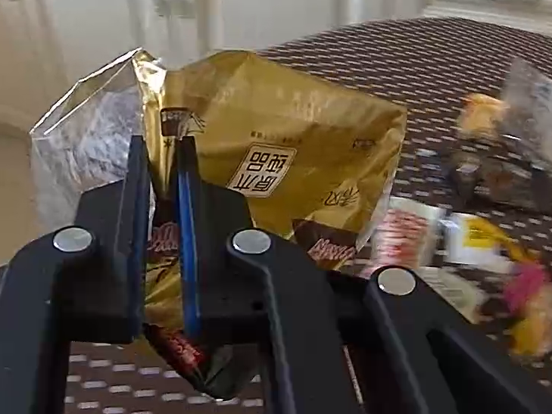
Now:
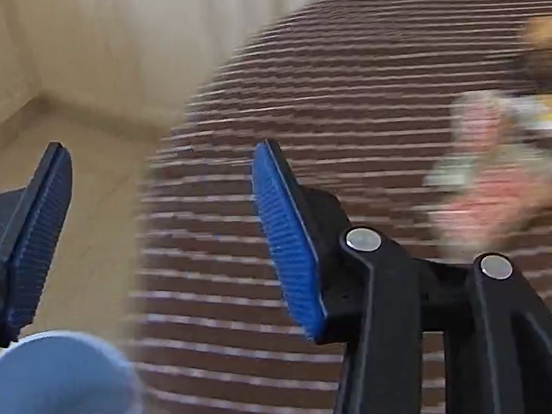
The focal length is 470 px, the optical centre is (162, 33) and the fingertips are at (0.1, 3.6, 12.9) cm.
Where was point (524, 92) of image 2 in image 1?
[450, 208]
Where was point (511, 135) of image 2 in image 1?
[434, 263]
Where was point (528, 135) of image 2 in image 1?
[450, 266]
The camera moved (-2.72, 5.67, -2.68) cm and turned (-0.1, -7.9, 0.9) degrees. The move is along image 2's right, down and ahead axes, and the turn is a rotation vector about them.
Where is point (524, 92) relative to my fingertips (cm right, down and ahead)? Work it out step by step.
Match in image 1: (450, 208)
Lens distortion: too large to triangulate
Estimated depth ≈ 23.5 cm
Right of the camera ≈ 23.4 cm
Down from the camera ≈ 3.9 cm
Offset = (right, down, depth) - fingertips = (23.4, 3.9, 23.5) - (0.1, 3.6, 12.9) = (23.3, 0.3, 10.6) cm
Between the fingers? no
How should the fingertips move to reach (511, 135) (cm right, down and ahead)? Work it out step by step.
Match in image 1: (434, 263)
Lens distortion: too large to triangulate
Estimated depth ≈ 20.2 cm
Right of the camera ≈ 19.3 cm
Down from the camera ≈ 5.7 cm
Offset = (right, down, depth) - fingertips = (19.3, 5.7, 20.2) - (0.1, 3.6, 12.9) = (19.2, 2.1, 7.3) cm
Between the fingers? no
